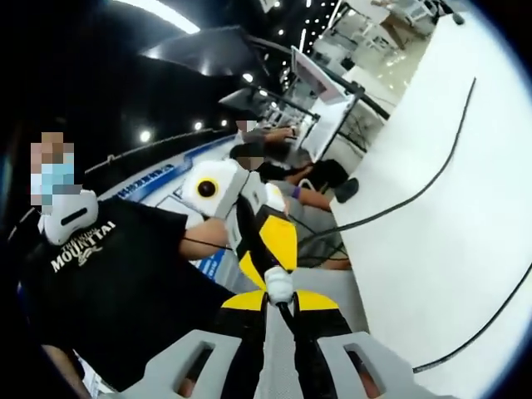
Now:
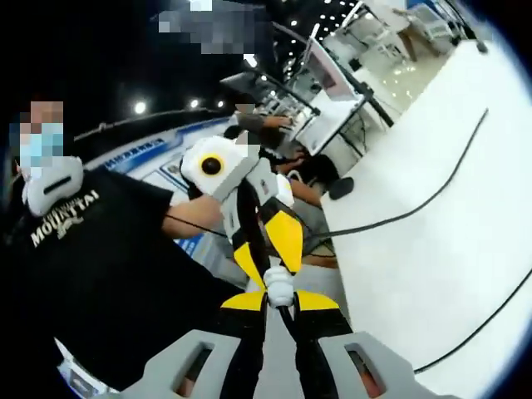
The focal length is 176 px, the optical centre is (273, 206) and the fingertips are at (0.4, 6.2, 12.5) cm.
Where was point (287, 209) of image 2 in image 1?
[278, 214]
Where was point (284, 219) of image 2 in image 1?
[276, 223]
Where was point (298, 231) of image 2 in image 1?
[292, 232]
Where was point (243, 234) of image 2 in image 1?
[245, 245]
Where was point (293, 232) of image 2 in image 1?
[286, 233]
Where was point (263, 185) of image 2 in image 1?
[255, 196]
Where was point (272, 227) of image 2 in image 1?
[265, 232]
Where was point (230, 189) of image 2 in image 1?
[230, 207]
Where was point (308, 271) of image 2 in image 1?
[324, 275]
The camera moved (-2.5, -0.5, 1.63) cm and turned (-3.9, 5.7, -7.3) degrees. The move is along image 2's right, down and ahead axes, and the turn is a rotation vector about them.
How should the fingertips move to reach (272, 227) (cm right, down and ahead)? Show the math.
Same point in image 1: (265, 232)
Lens distortion: small
Corrected for the turn = (265, 232) rotated by (3.9, -5.7, 7.3) degrees = (245, 218)
Parallax in x = 245 - 272 = -27 px
Pixels from centre = 245 - 273 = -28 px
Depth = (focal length × move right - pixels from centre × move ahead) / parallax = (176 × (-2.5) - (-28) × 1.63) / (-27) = (-440 - (-45.64)) / (-27) = -394.36 / (-27) = 14.6 cm
Right of the camera = (x - centre x) × depth / focal length = (272 - 273) × 14.6 / 176 = -0.1 cm
Down from the camera = (y - centre y) × depth / focal length = (227 - 206) × 14.6 / 176 = 1.7 cm
Offset = (right, down, depth) - fingertips = (-0.1, 1.7, 14.6) - (0.4, 6.2, 12.5) = (-0.5, -4.5, 2.1) cm
Would closing now pinch that exact spot? no
